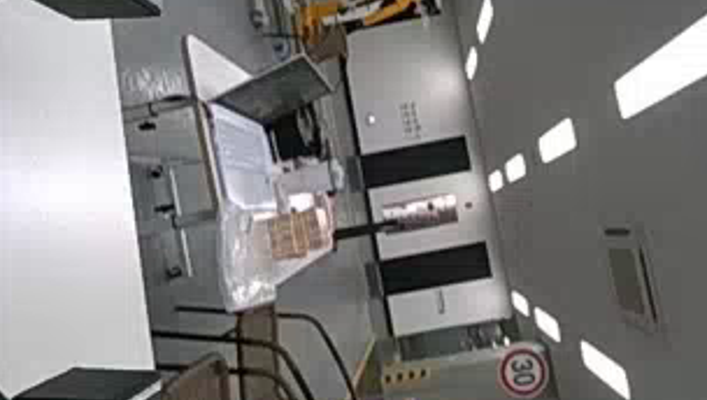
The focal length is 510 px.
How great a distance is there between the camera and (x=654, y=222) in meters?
3.338

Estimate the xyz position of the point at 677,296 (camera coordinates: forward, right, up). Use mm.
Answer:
(3206, 2186, -653)

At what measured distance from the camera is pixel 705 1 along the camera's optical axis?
2.353 m

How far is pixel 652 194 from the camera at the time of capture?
331.4cm

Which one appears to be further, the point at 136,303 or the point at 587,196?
the point at 587,196

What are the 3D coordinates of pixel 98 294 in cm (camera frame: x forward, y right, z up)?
(49.2, -23.4, -8.7)

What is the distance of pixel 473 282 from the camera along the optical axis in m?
9.316

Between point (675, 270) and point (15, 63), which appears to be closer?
point (15, 63)

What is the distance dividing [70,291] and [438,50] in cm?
911.7

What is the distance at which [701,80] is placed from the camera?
251.2 cm

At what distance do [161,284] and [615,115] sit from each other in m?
3.341

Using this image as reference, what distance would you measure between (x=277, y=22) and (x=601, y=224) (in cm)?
376.6

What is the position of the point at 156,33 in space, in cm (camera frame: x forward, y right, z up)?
(269.9, -101.0, 86.6)

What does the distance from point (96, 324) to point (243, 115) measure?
87.0 centimetres

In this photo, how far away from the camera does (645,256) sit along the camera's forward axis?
3.590 m

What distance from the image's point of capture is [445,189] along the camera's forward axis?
9.148 m

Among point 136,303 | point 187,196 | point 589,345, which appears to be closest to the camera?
point 136,303

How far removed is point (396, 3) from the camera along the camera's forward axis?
20.789 feet

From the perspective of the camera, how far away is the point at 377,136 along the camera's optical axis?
9162 millimetres

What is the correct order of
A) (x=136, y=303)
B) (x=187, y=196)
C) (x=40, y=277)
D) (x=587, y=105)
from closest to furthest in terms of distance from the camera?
(x=40, y=277)
(x=136, y=303)
(x=187, y=196)
(x=587, y=105)

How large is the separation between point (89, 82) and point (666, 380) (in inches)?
171.24

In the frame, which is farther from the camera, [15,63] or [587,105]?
[587,105]

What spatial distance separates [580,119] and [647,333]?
75.84 inches
